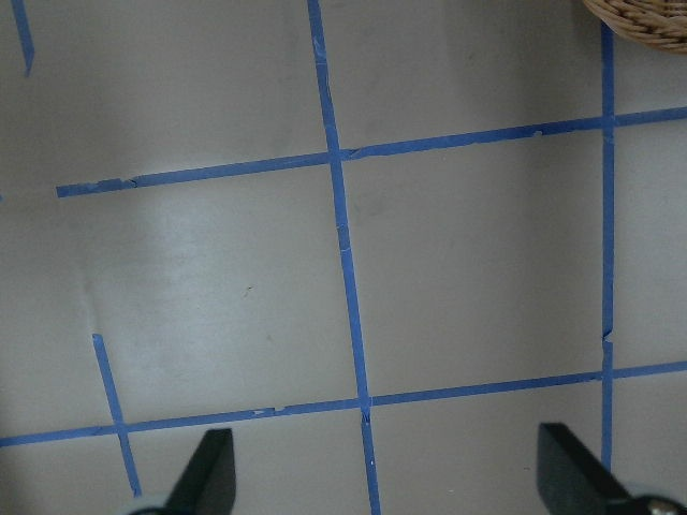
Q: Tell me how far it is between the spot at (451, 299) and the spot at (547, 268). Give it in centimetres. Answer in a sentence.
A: It's about 9.2 cm.
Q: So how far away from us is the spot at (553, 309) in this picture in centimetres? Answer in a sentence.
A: The camera is 46.5 cm from the spot at (553, 309).
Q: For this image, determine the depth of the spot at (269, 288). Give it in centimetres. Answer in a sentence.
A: The spot at (269, 288) sits about 46.1 cm away.
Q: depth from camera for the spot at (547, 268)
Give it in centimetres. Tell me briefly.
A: Around 45.6 cm.
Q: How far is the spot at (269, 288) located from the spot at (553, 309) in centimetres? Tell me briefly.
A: Roughly 26.4 cm.
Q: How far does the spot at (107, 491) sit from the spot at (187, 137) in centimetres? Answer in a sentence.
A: It's about 37.4 cm.
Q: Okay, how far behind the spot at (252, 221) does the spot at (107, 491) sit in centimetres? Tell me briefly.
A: 7.0 cm.
